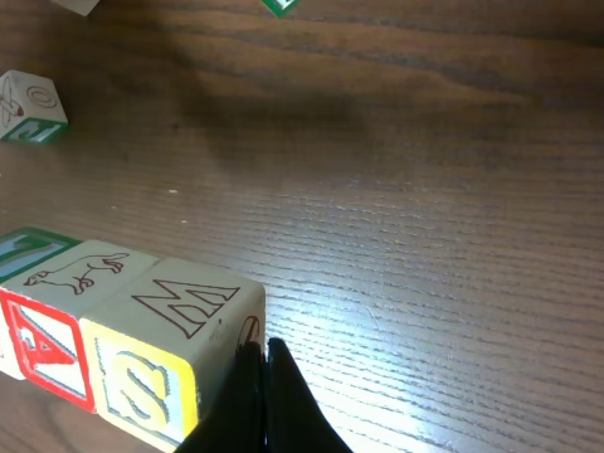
What planar nudge makes the fingers point straight at the green-edged block at (38,131), in meters?
0.131 metres to the left / 0.021 metres up
How much reach is still needed along the approach axis to get level with the green-edged block at (38,131), in meters?
approximately 0.172 metres
